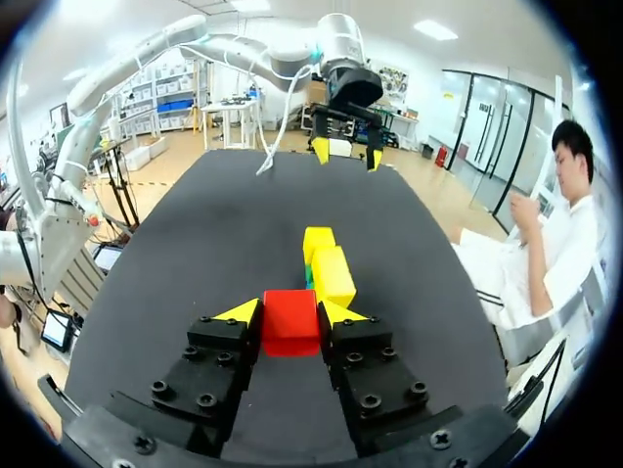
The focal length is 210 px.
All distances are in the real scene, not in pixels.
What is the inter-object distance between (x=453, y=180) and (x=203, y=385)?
169.15 inches

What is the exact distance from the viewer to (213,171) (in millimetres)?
501

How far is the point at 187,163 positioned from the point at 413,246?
8.931 ft

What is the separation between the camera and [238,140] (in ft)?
9.204

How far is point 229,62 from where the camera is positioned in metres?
0.386

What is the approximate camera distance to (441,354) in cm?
21.2

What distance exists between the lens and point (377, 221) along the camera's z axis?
42.7 centimetres

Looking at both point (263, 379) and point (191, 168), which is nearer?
point (263, 379)

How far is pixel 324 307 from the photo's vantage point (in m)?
0.098

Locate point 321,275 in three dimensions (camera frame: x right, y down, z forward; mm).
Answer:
(9, 39, 191)

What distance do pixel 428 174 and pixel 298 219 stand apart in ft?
11.522

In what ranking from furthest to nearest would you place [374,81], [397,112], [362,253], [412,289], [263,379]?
[397,112] > [362,253] > [412,289] > [374,81] > [263,379]

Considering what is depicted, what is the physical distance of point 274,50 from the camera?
0.970 feet

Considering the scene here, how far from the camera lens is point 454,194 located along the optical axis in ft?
8.809

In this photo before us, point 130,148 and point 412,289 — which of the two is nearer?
point 412,289

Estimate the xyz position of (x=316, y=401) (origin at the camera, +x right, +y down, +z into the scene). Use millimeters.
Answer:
(9, 179, 167)

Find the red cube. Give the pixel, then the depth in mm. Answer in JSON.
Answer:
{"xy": [290, 324], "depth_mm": 96}

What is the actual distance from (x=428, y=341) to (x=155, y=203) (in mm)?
2163

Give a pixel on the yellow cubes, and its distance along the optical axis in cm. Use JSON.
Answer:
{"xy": [329, 269], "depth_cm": 19.7}
